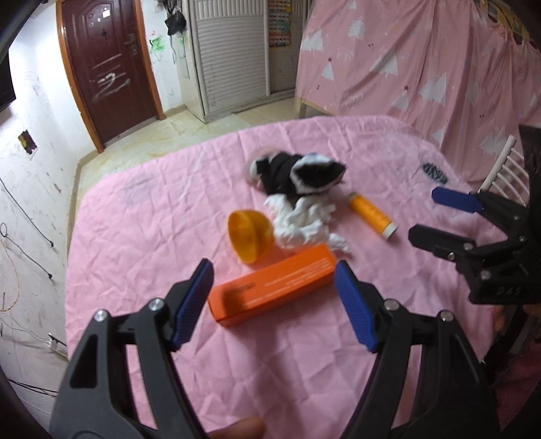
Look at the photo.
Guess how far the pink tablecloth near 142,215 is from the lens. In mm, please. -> Its depth is about 191mm.
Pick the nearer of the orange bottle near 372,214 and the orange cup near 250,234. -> The orange cup, I think.
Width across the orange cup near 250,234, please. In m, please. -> Approximately 0.034m.
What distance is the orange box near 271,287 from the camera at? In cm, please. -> Roughly 12.7cm from the viewpoint.
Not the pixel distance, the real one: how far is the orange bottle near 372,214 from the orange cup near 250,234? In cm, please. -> Just about 11.4cm.
